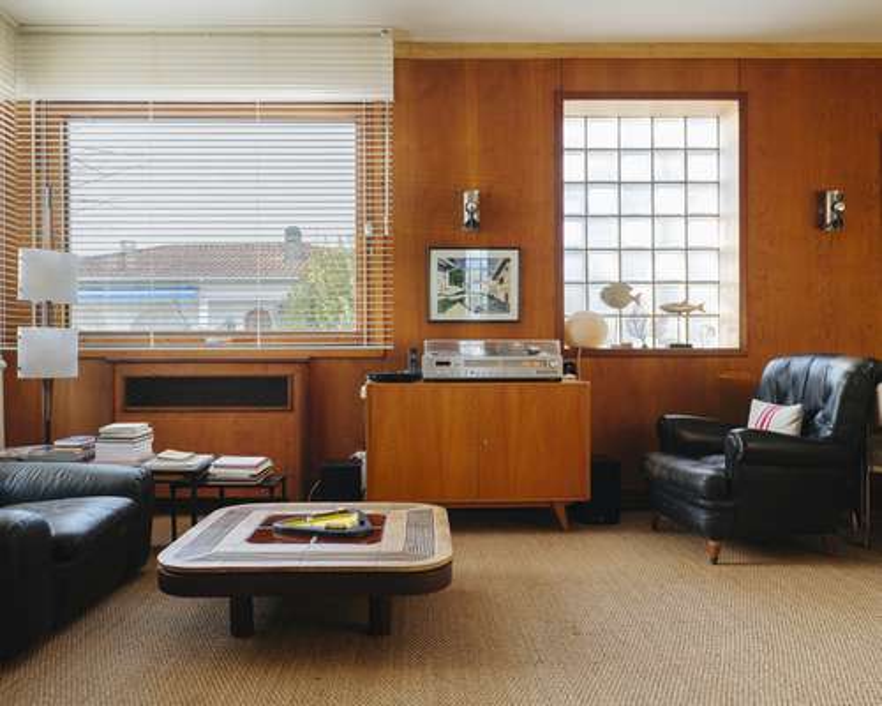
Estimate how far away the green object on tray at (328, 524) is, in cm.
235.5
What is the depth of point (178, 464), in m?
3.158
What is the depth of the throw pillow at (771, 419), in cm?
333.2
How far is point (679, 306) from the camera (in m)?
4.137
